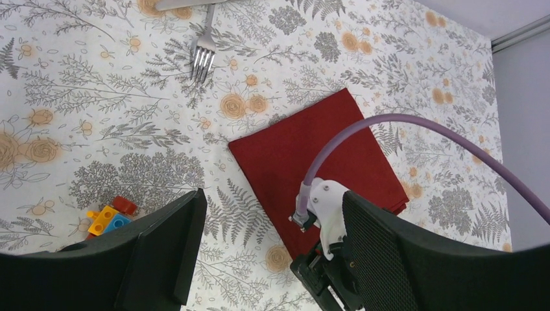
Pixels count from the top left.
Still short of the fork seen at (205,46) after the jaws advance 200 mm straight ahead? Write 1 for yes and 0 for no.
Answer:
1
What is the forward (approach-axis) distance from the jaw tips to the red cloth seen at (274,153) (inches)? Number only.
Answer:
8.0
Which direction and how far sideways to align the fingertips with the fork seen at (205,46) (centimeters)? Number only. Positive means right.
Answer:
-10.4
